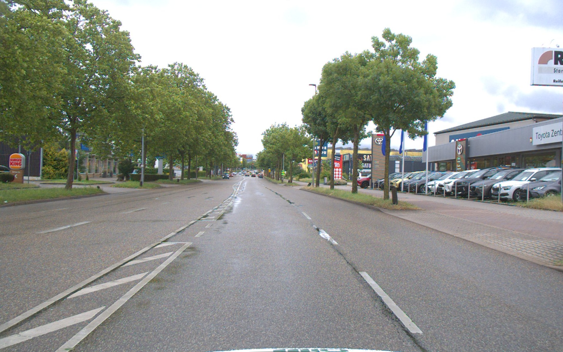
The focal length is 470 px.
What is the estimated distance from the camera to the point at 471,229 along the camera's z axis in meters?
12.5

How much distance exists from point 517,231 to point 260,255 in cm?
698

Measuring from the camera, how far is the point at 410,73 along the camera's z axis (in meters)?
18.8

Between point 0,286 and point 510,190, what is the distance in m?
23.1

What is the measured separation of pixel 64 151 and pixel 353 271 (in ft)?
175

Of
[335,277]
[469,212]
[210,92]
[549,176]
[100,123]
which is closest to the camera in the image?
[335,277]

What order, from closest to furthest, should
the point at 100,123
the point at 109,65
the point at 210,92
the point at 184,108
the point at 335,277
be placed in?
the point at 335,277
the point at 109,65
the point at 100,123
the point at 184,108
the point at 210,92

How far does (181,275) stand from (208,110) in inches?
2370

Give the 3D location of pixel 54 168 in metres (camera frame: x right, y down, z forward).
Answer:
(-25.65, -0.48, 52.46)

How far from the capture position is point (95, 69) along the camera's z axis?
3066 centimetres

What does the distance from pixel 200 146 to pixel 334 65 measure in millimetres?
45204

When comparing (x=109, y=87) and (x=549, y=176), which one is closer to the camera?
(x=549, y=176)

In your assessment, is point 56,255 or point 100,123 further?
point 100,123

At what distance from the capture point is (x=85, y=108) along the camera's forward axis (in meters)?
31.9

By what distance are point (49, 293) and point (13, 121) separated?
23.1 m

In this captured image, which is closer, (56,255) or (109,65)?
(56,255)

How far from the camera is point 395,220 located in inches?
613

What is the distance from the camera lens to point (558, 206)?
1881 centimetres

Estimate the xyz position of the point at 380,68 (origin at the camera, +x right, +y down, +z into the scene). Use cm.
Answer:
(385, -408, 1929)

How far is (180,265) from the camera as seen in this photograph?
767cm

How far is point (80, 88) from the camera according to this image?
30858 millimetres

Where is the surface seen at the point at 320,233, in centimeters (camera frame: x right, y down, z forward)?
(86, 148, 1205)

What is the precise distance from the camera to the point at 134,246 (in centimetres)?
973
